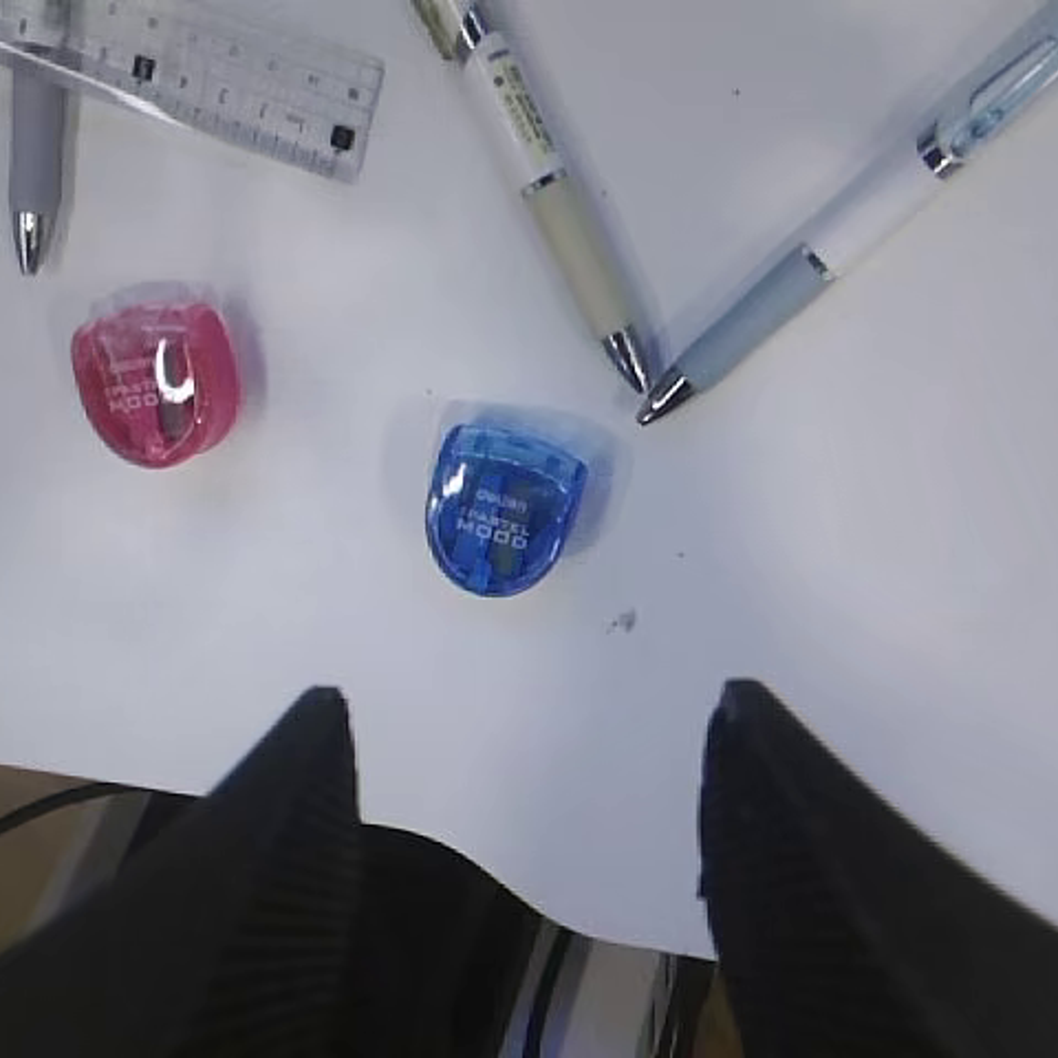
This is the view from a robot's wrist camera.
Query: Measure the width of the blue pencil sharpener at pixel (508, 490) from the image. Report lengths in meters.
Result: 0.04m.
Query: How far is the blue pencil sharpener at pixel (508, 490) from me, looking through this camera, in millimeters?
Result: 263mm.
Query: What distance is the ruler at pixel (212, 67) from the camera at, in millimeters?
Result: 265mm.
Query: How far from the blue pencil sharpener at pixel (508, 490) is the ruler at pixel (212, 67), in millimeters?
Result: 125mm.
